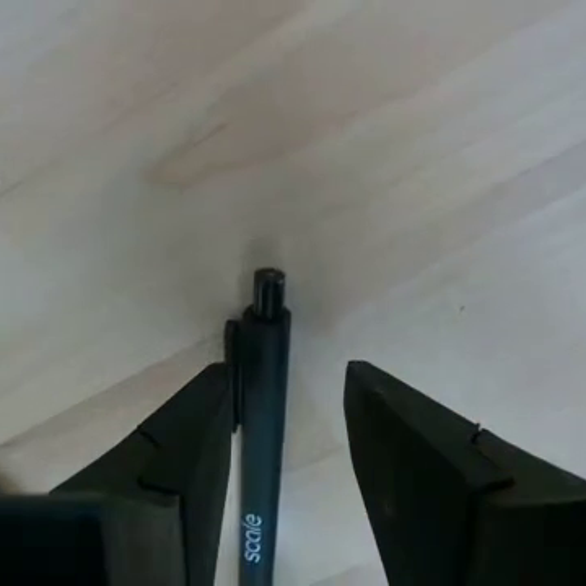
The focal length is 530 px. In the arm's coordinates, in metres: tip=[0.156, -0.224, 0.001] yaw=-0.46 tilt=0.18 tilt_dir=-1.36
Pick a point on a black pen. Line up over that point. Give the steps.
Black pen: at (261, 425)
Spot straight below the gripper: (277, 367)
Offset right in the image ~ -0.004 m
Offset up in the image ~ -0.015 m
Image right, in the arm's axes = (cos(yaw), sin(yaw)) = (cos(-0.46), sin(-0.46)) = (0.896, -0.444)
Image up, in the arm's axes = (-sin(yaw), cos(yaw)) = (0.444, 0.896)
Move = offset right * image right + offset up * image up = -0.004 * (0.896, -0.444) + (-0.015) * (0.444, 0.896) = (-0.010, -0.012) m
Goal = tip + move = (0.156, -0.224) + (-0.010, -0.012) = (0.146, -0.236) m
Distance to move = sqrt((-0.010)**2 + (-0.012)**2) = 0.016 m
Lined up before moving (within 0.02 m)? 0.016 < 0.02, so yes
